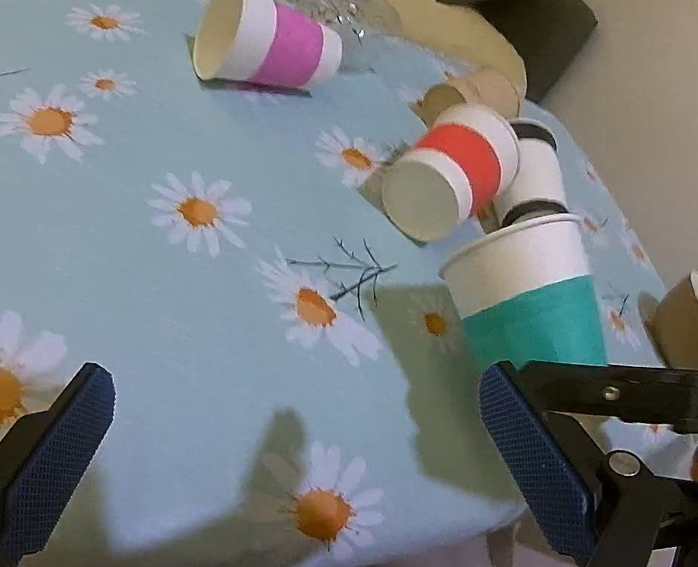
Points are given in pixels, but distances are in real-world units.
line length the spot at pixel [453, 207] to the spot at pixel [215, 465]: 18.5 cm
the spot at pixel [453, 207] range from camera: 25.6 cm
range to the spot at pixel [491, 178]: 27.9 cm
the spot at pixel [215, 465] depth (from camera): 15.8 cm
the spot at pixel [20, 104] distance from viewpoint: 19.7 cm
more distant: the spot at pixel [225, 357] or the spot at pixel [574, 174]: the spot at pixel [574, 174]
the spot at pixel [237, 266] range from camera: 21.5 cm
